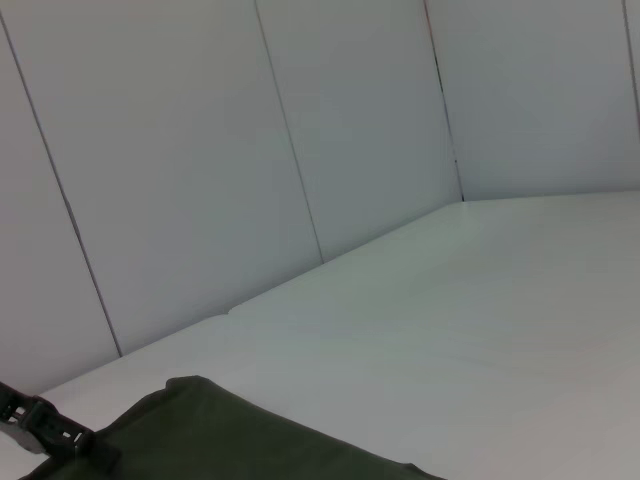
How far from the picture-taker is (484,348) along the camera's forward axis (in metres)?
0.59

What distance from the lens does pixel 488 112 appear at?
1.16 meters

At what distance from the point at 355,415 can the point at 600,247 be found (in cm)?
44.3

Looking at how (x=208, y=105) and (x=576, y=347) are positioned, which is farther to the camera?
(x=208, y=105)

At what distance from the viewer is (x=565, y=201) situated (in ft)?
3.47

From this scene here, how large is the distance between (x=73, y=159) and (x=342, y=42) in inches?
20.47

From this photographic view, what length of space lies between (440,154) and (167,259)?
2.039 ft

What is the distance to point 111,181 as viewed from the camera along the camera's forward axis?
0.86 m

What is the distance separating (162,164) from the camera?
2.951 ft

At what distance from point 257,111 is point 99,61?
0.829 feet

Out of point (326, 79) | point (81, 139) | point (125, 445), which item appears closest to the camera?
point (125, 445)

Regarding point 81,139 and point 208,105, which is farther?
point 208,105

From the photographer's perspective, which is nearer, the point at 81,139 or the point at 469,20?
the point at 81,139

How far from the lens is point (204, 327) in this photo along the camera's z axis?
0.88 meters

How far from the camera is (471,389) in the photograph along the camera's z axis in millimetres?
518

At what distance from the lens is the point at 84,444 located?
51.4 cm

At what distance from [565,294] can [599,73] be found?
1.563 feet

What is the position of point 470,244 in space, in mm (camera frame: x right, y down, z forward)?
(228, 3, 956)

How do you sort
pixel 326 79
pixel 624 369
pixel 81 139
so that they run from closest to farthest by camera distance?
1. pixel 624 369
2. pixel 81 139
3. pixel 326 79

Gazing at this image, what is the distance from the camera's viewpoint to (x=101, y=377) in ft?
2.58

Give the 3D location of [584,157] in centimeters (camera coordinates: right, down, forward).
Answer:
(44.0, -14.5, 104.0)

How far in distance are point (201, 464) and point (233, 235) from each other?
50.9cm

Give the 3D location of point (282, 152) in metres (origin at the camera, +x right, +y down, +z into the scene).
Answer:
(-0.074, -0.153, 1.025)
